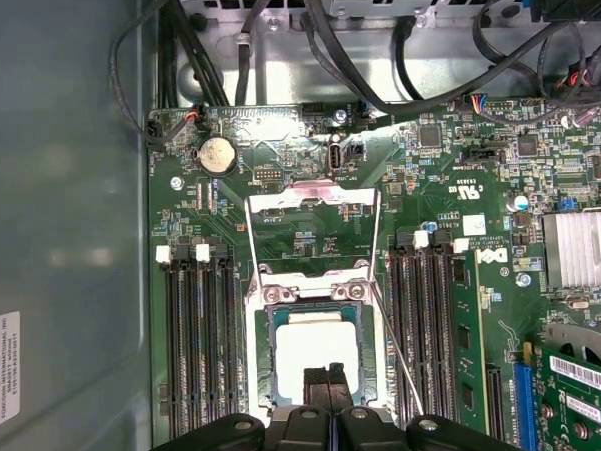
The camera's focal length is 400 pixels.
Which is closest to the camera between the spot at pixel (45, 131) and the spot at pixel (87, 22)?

The spot at pixel (45, 131)

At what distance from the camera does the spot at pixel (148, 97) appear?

23.2 cm

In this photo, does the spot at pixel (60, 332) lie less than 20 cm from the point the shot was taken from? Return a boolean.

True

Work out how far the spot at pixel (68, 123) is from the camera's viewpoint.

14.5 cm

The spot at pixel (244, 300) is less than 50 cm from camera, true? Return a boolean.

True

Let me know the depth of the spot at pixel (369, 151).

22.9 cm

